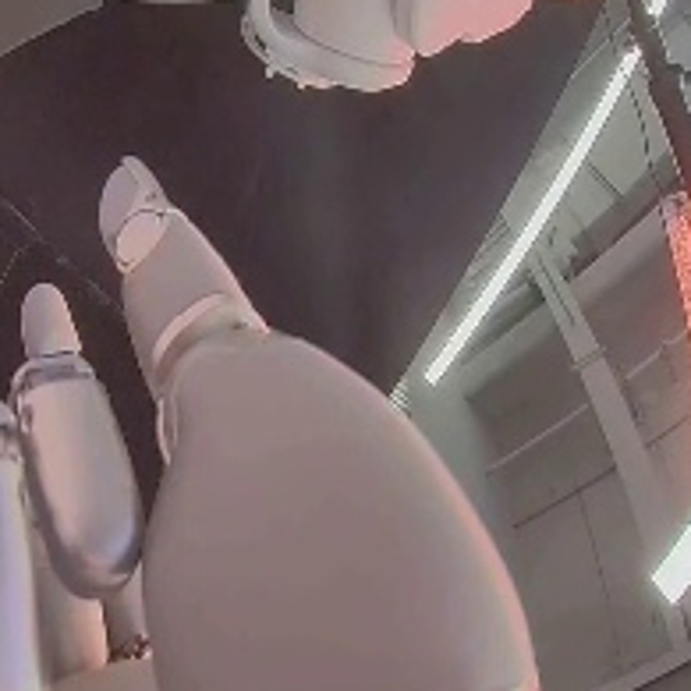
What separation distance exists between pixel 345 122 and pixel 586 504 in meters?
2.369

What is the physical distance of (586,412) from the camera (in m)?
2.749

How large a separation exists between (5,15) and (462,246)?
128.0 centimetres

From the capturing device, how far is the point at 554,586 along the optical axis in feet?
8.635

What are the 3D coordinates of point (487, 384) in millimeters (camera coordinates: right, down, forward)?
(990, 205, 3332)

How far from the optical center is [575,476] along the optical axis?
2735 mm

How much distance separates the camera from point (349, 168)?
118.4 cm

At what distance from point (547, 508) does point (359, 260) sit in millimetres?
2141

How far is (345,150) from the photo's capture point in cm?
115.9

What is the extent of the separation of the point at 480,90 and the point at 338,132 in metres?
0.426

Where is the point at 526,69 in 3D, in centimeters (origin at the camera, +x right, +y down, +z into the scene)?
(54.4, -61.3, 128.2)

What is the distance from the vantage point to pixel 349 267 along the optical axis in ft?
4.300

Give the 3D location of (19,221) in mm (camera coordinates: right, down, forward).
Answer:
(-650, -217, 804)

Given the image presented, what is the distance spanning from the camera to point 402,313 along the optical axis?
145.1 centimetres

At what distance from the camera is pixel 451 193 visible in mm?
1340

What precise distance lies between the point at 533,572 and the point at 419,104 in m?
2.381

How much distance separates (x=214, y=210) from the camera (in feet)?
3.566

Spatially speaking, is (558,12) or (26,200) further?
(558,12)

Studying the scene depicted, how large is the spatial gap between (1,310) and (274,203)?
26.05 inches
